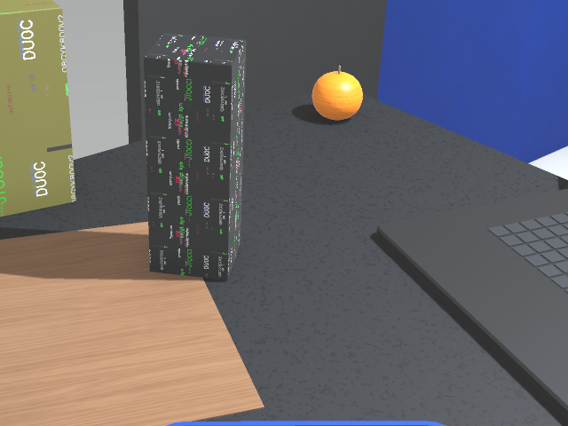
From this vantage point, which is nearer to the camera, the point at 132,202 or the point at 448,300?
the point at 448,300

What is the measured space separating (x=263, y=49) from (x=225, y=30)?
0.441 feet

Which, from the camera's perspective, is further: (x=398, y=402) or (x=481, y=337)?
(x=481, y=337)

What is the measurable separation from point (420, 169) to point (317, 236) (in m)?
0.199

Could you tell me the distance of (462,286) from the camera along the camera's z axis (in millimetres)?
787

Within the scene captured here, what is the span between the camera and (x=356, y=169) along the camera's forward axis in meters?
1.011

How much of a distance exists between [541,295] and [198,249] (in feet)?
0.981

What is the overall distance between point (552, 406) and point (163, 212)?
0.349 metres

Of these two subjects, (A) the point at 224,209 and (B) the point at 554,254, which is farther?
(B) the point at 554,254

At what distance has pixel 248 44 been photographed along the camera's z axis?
216.1 cm

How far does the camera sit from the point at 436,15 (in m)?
2.576

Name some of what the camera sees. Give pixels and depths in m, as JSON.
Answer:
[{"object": "box", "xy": [194, 153], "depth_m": 0.742}]

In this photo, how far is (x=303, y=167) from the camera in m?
1.009

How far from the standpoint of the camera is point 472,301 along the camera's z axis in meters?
0.767

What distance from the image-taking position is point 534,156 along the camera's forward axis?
265.0 cm

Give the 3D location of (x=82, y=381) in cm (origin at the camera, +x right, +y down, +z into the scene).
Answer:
(-14.9, 12.4, 66.9)

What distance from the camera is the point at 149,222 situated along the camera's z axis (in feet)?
2.556

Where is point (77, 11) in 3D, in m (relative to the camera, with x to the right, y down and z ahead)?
(-0.857, -0.838, 3.763)
